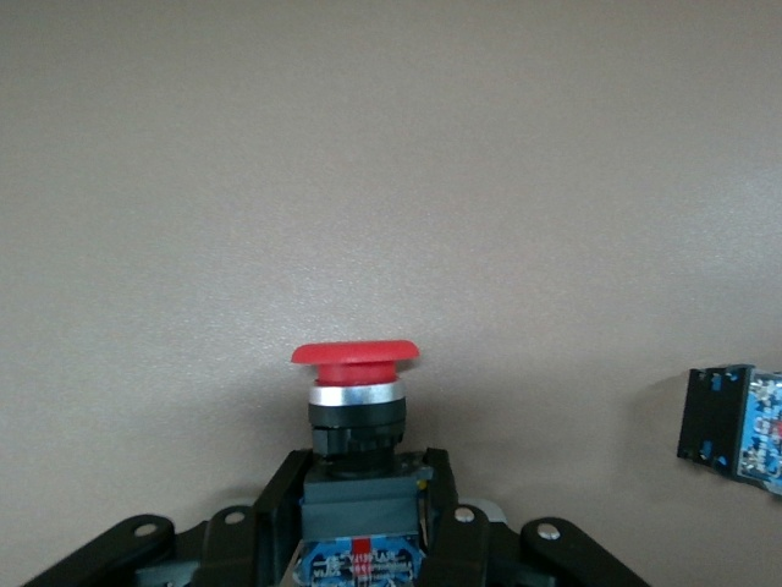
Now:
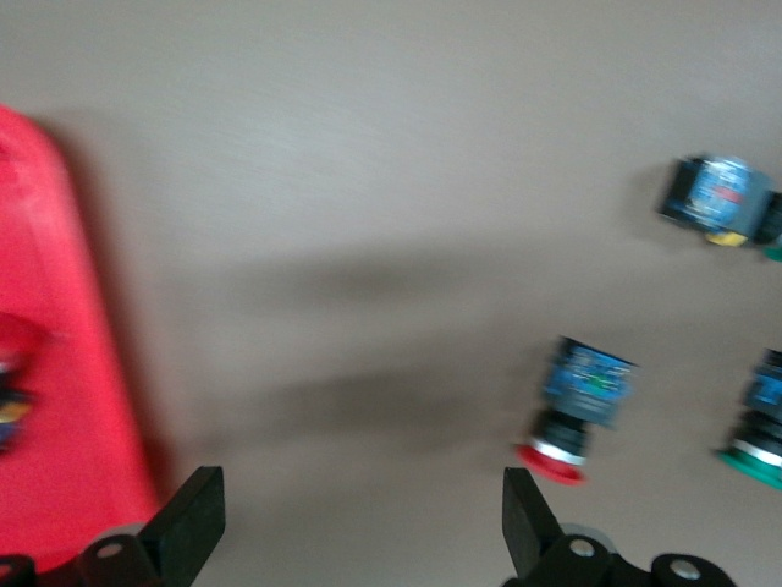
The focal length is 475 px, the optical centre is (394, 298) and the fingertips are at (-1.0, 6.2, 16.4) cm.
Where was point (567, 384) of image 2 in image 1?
out of view
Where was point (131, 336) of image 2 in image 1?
out of view
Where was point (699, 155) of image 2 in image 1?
[727, 369]
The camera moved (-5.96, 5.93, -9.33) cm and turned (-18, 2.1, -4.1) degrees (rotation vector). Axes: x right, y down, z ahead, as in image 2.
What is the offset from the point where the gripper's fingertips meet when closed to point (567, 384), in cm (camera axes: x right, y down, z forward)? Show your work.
Same point in image 1: out of view, so can't triangulate
Depth by eye ≈ 26.5 cm
Right of the camera = (x - centre x) · depth / focal length = (567 - 394) · 26.5 / 475 = 9.7 cm
Down from the camera = (y - centre y) · depth / focal length = (384 - 298) · 26.5 / 475 = 4.8 cm
From the fingertips = (right, down, depth) - fingertips = (9.7, 4.8, 26.5) - (-1.0, 6.2, 16.4) = (10.7, -1.4, 10.1) cm
Between the fingers? no
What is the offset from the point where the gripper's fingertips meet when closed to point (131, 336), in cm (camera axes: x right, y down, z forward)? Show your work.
Same point in image 1: out of view, so can't triangulate
Depth by eye ≈ 25.9 cm
Right of the camera ≈ -14.5 cm
Down from the camera ≈ 2.1 cm
From the fingertips = (right, down, depth) - fingertips = (-14.5, 2.1, 25.9) - (-1.0, 6.2, 16.4) = (-13.5, -4.1, 9.5) cm
Between the fingers? no
